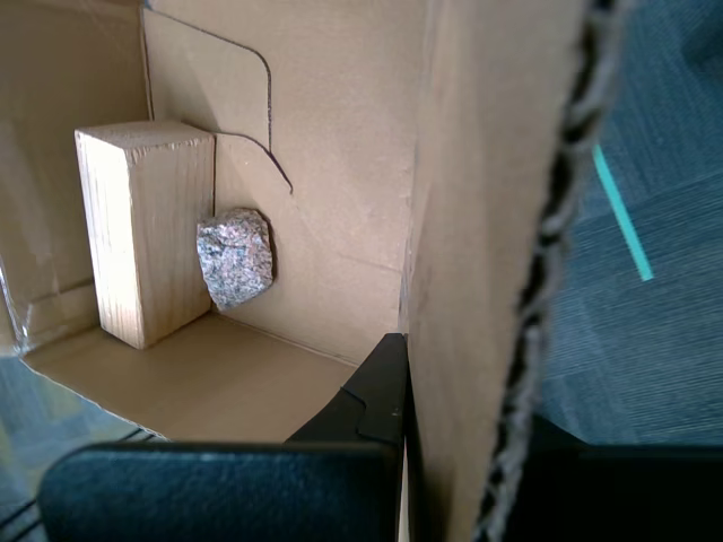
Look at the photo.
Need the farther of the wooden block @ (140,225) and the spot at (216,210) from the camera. spot at (216,210)
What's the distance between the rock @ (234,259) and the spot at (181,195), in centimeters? 4.3
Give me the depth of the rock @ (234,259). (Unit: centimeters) 24.8
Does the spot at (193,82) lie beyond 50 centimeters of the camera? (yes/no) no
